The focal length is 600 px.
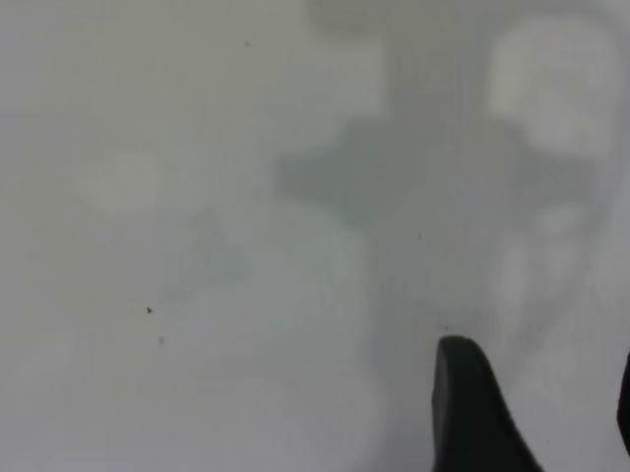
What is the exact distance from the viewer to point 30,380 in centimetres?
39.3

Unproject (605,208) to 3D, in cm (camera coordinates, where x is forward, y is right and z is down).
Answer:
(30.7, 14.3, -1.7)

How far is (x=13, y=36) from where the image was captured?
32.8 cm

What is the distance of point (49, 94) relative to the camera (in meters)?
0.335

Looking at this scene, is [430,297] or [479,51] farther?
[430,297]

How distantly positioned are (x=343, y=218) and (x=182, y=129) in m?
0.100

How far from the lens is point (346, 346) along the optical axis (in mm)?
352

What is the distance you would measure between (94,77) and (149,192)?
6.7 centimetres

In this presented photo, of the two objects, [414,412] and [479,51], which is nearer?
[479,51]

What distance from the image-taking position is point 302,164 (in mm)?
324

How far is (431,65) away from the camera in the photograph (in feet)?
0.983

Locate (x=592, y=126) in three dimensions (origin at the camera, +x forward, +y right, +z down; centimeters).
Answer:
(29.6, 13.1, -5.7)

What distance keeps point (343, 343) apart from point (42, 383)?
19.9cm

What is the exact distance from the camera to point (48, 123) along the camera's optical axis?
0.340 m

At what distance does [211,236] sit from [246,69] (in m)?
0.095

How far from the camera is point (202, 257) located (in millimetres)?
349

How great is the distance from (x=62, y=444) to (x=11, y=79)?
0.773 feet

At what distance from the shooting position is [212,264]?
35.0 centimetres

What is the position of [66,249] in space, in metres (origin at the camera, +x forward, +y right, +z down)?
(0.361, -0.152, 0.004)

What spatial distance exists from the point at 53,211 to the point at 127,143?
0.064m

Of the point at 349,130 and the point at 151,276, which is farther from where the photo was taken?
the point at 151,276
